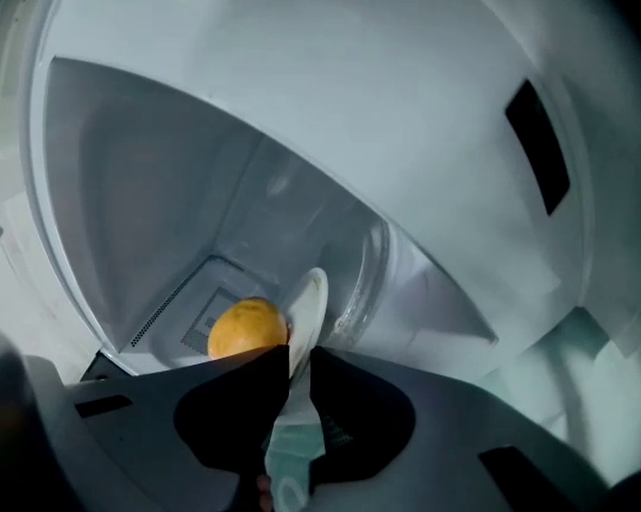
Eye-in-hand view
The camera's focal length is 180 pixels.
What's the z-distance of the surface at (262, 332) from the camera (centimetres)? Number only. 11.3
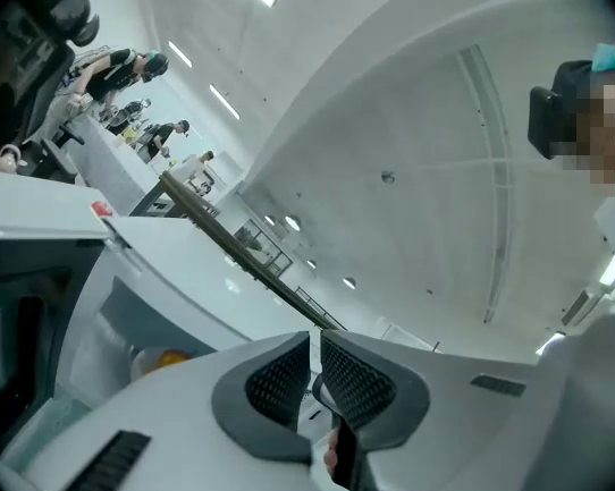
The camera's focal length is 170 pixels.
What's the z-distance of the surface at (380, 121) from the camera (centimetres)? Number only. 165.1
